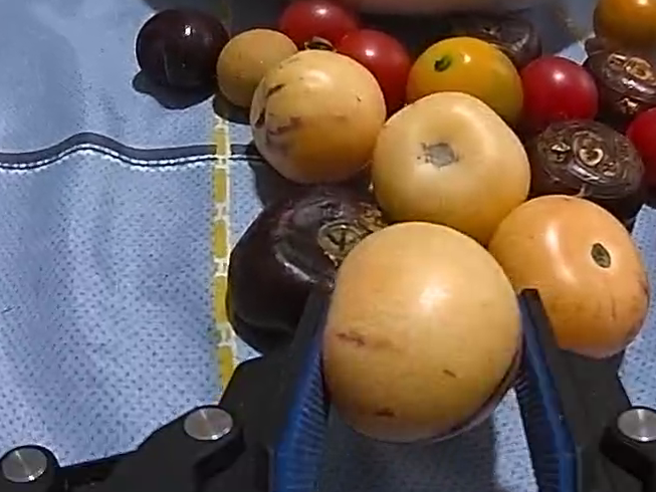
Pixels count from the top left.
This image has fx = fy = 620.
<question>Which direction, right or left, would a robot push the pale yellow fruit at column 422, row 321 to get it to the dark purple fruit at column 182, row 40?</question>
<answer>left</answer>
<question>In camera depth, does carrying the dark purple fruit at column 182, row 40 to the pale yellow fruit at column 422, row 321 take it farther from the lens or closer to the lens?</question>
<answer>closer</answer>
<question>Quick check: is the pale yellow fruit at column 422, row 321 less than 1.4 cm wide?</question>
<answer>nope</answer>
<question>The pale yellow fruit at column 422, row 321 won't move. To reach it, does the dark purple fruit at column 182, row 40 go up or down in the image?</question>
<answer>down</answer>
